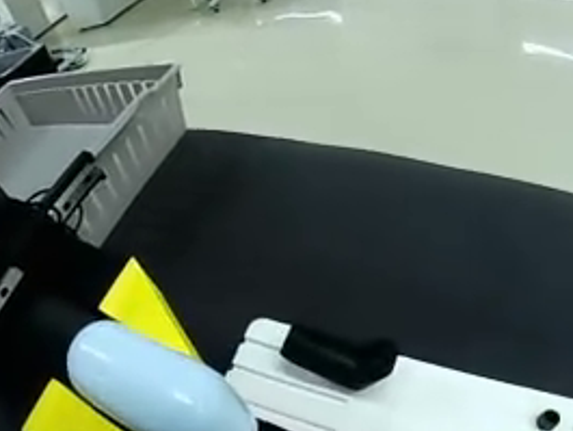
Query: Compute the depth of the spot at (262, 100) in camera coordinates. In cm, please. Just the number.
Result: 196
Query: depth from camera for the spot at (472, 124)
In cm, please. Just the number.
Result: 161
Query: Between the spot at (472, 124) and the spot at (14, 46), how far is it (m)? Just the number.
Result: 2.33
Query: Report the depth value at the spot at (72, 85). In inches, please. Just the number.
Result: 20
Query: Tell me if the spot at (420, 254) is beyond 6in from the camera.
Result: Yes
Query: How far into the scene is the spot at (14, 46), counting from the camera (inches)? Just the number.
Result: 83
